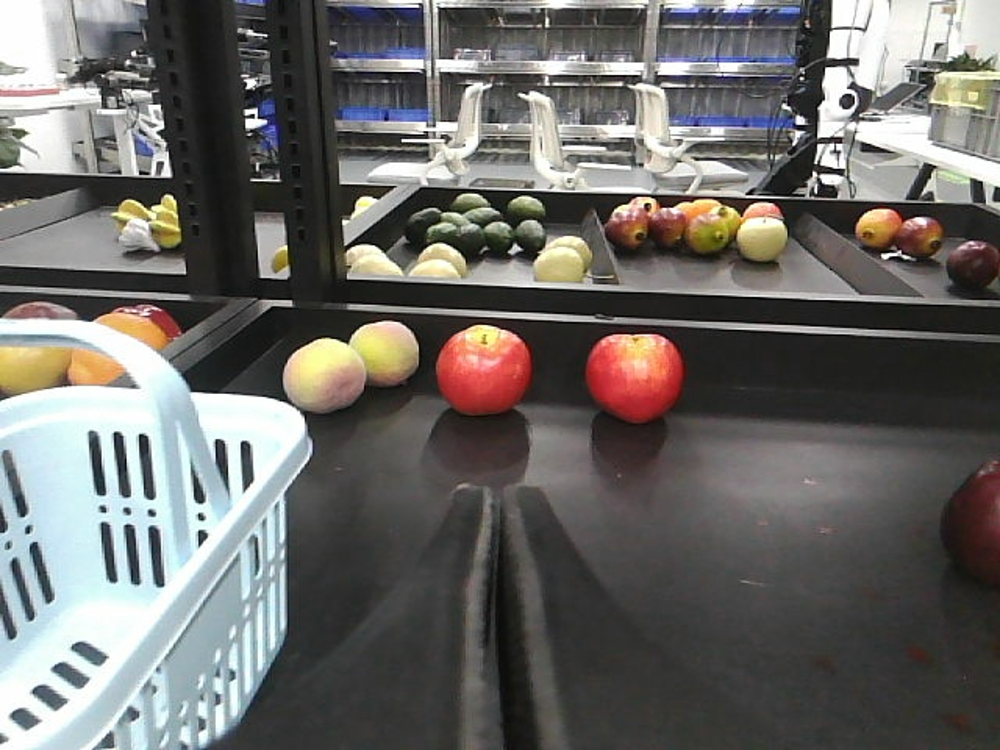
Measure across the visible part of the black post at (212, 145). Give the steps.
Actual size ≈ 8.6 cm
Endpoints: (171, 150), (246, 142)
Apparent size = √((246 − 171)² + (150 − 142)²) = 75 px
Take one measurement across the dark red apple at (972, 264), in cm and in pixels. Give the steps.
Actual size ≈ 7.3 cm
Endpoints: (972, 241), (972, 288)
Apparent size = 288 − 241 = 47 px
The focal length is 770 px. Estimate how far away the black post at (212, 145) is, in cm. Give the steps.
Distance from the camera = focal length × actual size / apparent size = 770 × 8.6 / 75 = 88.3 cm
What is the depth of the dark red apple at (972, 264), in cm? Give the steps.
Distance from the camera = focal length × actual size / apparent size = 770 × 7.3 / 47 = 119.6 cm
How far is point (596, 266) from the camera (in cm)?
124.3
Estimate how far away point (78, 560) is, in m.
0.505
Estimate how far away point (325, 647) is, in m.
0.490
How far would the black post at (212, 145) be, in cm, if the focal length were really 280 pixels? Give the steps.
Distance from the camera = focal length × actual size / apparent size = 280 × 8.6 / 75 = 32.1 cm
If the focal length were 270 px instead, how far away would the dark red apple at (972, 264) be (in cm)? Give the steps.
Distance from the camera = focal length × actual size / apparent size = 270 × 7.3 / 47 = 41.9 cm
